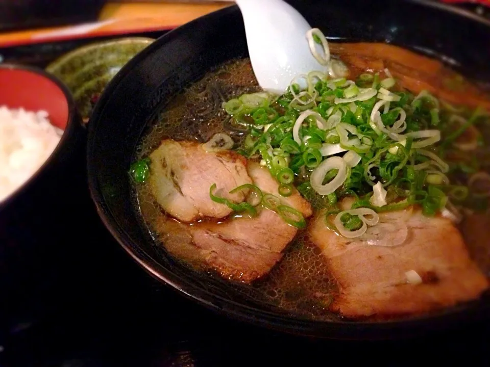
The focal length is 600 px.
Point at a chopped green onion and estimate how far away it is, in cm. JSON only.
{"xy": [231, 204], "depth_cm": 26.6}
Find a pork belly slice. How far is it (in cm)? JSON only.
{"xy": [237, 236], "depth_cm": 26.1}
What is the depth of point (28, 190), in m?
0.254
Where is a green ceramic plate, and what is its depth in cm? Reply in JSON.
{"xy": [95, 68], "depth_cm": 36.7}
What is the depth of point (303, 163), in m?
0.274
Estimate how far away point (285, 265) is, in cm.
25.7
